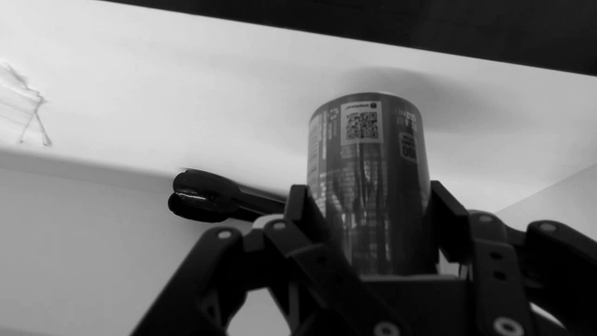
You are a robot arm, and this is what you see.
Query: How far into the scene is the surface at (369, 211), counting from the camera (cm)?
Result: approx. 13.0 cm
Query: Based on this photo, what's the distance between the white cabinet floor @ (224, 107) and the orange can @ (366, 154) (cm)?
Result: approx. 13.7 cm
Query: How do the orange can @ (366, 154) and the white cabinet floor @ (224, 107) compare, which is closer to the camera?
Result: the orange can
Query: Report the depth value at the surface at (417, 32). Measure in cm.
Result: approx. 17.2 cm
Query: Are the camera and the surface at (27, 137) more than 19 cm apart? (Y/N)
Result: Y
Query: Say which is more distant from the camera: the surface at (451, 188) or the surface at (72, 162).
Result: the surface at (72, 162)
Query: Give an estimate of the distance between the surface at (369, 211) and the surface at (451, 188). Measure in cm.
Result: approx. 20.9 cm
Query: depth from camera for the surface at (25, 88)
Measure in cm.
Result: approx. 25.6 cm
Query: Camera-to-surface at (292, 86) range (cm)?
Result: approx. 21.0 cm
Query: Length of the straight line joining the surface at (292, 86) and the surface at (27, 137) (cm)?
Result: approx. 30.4 cm
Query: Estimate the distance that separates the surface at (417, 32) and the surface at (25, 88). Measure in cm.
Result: approx. 27.9 cm
